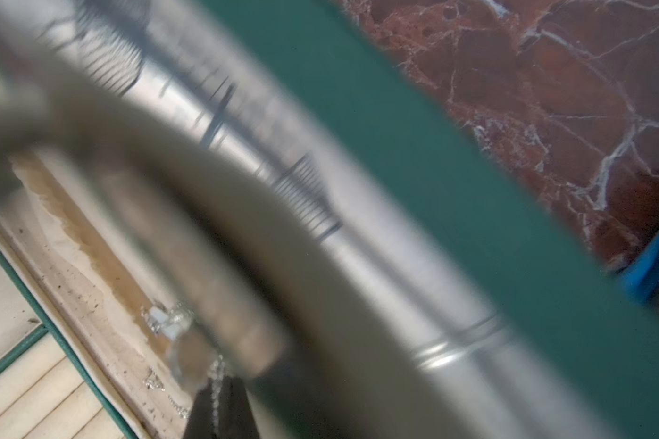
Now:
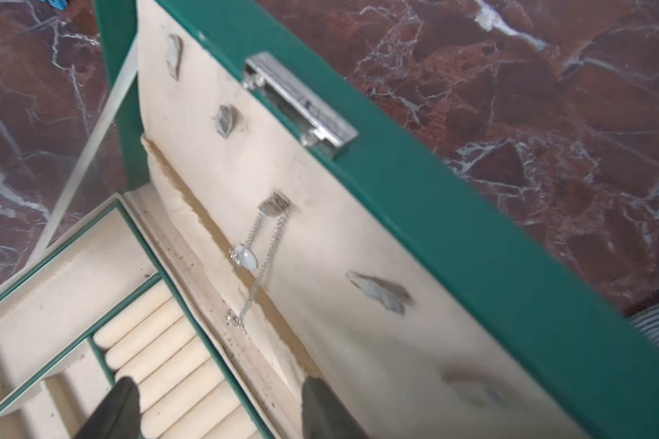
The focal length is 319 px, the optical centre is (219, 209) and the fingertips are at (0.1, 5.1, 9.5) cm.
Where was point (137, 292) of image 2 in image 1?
[15, 352]
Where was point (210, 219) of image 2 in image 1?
[112, 258]
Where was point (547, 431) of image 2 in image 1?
out of view
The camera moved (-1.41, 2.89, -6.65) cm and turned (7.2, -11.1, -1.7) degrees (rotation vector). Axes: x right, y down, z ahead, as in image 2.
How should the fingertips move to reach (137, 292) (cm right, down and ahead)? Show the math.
In image 1: (15, 352)
Lens distortion: small
With the camera's turn undone = (15, 352) rotated by (-7.2, 11.1, 1.7) degrees = (80, 381)
Parallax in y = 381 − 292 = 89 px
Pixels from centre = 381 − 209 = 172 px
Depth = (focal length × move down − pixels from centre × move ahead) / parallax = (319 × 2.89 − 172 × (-6.65)) / 89 = (921.91 − (-1143.8)) / 89 = 2065.71 / 89 = 23.2 cm
Right of the camera ≈ -5.9 cm
Down from the camera ≈ 5.6 cm
Offset = (right, down, depth) − fingertips = (-5.9, 5.6, 23.2) − (0.1, 5.1, 9.5) = (-6.0, 0.5, 13.7) cm
Between the fingers? no
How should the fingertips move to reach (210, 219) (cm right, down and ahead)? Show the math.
In image 1: (112, 258)
Lens distortion: small
With the camera's turn undone = (112, 258) rotated by (-7.2, 11.1, 1.7) degrees = (174, 295)
Parallax in y = 295 − 219 = 76 px
Pixels from centre = 295 − 209 = 86 px
Depth = (focal length × move down − pixels from centre × move ahead) / parallax = (319 × 2.89 − 86 × (-6.65)) / 76 = (921.91 − (-571.9)) / 76 = 1493.81 / 76 = 19.7 cm
Right of the camera = (x − centre x) × depth / focal length = (210 − 219) × 19.7 / 319 = -0.6 cm
Down from the camera = (y − centre y) × depth / focal length = (219 − 209) × 19.7 / 319 = 0.6 cm
Offset = (right, down, depth) − fingertips = (-0.6, 0.6, 19.7) − (0.1, 5.1, 9.5) = (-0.7, -4.5, 10.2) cm
Between the fingers? no
